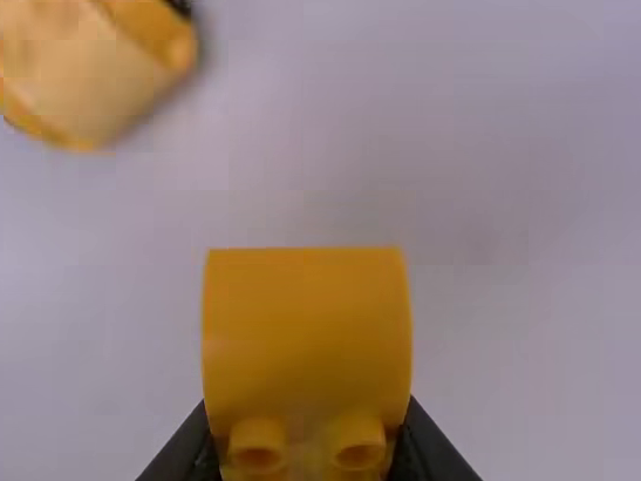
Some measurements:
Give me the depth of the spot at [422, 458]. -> around 6.6 cm
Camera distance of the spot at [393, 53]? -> around 14.8 cm
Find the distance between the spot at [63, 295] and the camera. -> around 17.6 cm
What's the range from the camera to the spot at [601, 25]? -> around 14.3 cm
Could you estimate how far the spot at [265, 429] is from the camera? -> around 6.9 cm
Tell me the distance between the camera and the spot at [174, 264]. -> around 17.0 cm
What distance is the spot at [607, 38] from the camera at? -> around 14.4 cm
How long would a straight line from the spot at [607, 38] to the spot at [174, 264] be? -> around 16.2 cm
